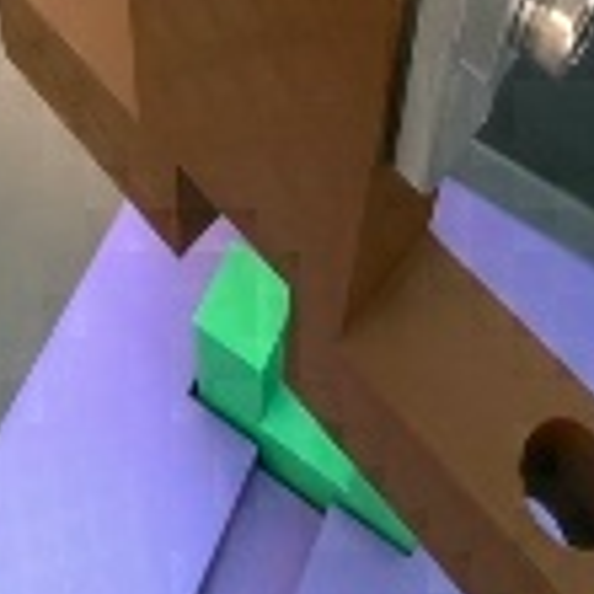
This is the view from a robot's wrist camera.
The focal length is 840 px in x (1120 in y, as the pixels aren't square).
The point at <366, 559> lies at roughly 34.5 centimetres from the camera.
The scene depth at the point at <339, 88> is 12.7 centimetres.
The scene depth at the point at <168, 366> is 36.4 centimetres.
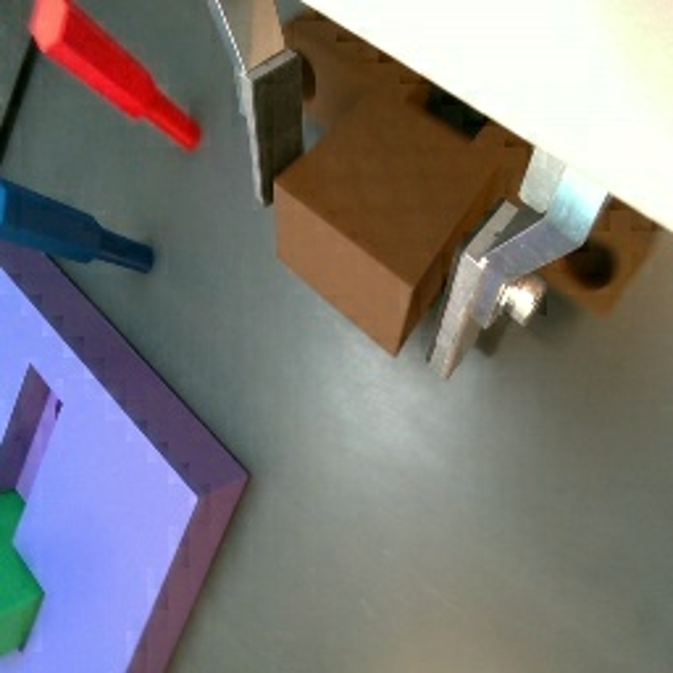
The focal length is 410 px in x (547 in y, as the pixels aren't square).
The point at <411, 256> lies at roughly 13.9 centimetres from the camera.
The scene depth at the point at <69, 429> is 23.4 centimetres.
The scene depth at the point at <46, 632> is 23.4 centimetres.
